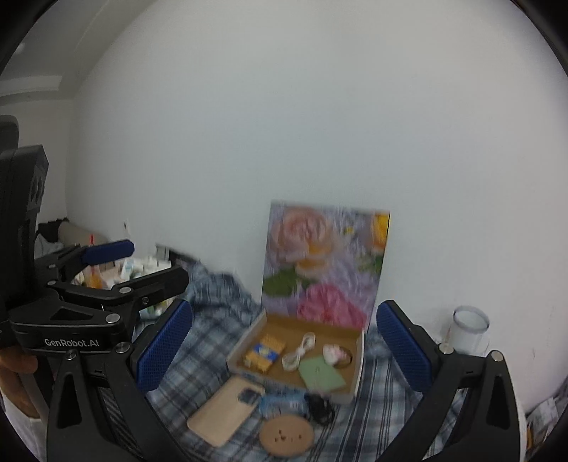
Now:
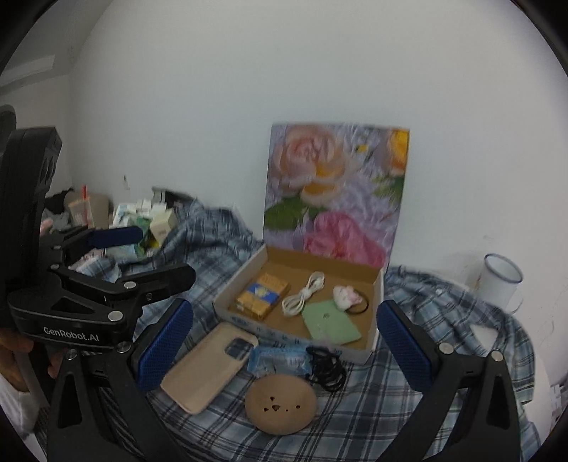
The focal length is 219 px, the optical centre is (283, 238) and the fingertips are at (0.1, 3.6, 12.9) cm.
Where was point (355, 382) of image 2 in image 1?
[342, 418]
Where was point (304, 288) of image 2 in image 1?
[299, 347]
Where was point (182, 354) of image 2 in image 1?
[202, 401]
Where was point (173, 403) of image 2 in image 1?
[199, 439]
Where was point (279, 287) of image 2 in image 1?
[278, 348]
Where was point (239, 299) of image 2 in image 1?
[246, 356]
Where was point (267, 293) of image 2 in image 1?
[269, 353]
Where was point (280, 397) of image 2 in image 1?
[286, 431]
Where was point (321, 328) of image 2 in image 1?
[314, 379]
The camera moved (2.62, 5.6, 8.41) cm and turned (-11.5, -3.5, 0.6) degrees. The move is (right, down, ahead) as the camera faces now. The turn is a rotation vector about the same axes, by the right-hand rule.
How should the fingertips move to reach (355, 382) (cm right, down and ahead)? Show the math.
Match in image 1: (342, 418)
Lens distortion: too large to triangulate
Estimated depth ~ 22.3 cm
Right of the camera ~ 9.3 cm
Down from the camera ~ 18.4 cm
From the fingertips = (right, down, depth) - fingertips = (9.3, 18.4, 22.3) - (0.1, 3.6, 12.9) = (9.2, 14.8, 9.4) cm
Between the fingers? no
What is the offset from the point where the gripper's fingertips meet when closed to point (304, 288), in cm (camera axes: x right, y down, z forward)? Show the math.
Match in image 1: (299, 347)
Lens distortion: too large to triangulate
Estimated depth ~ 36.6 cm
Right of the camera ~ 3.6 cm
Down from the camera ~ 8.7 cm
From the fingertips = (right, down, depth) - fingertips = (3.6, 8.7, 36.6) - (0.1, 3.6, 12.9) = (3.5, 5.1, 23.7) cm
Between the fingers? no
